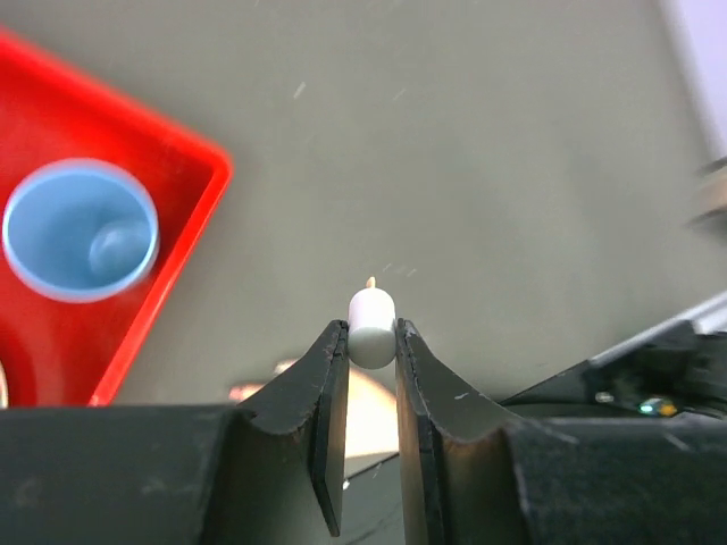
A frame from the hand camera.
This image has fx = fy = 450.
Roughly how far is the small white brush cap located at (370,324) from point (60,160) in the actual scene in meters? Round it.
It comes to 0.40 m.
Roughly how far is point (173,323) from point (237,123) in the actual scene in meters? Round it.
It comes to 0.21 m.
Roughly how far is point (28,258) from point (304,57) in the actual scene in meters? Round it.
It comes to 0.33 m.
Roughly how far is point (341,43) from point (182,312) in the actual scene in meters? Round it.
It comes to 0.33 m.
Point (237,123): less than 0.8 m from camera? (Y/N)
Y
